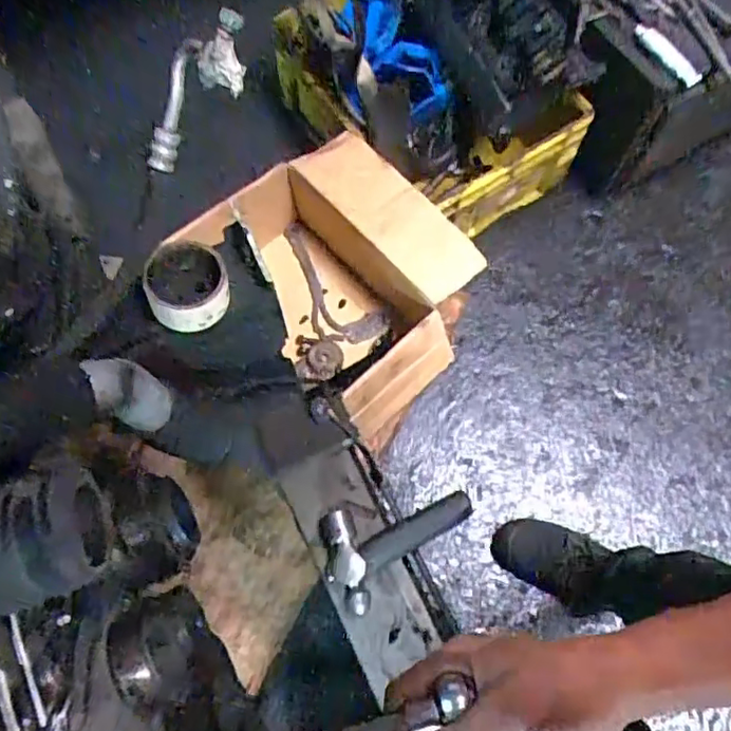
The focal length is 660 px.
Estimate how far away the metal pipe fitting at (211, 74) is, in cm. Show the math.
Edges: (233, 9), (151, 169)
Real size ≈ 15.3 cm
Size in the image = √((233 - 151)² + (169 - 9)²) = 180 px
Depth = focal length × real size / size in the image = 660 × 15.3 / 180 = 56.1 cm
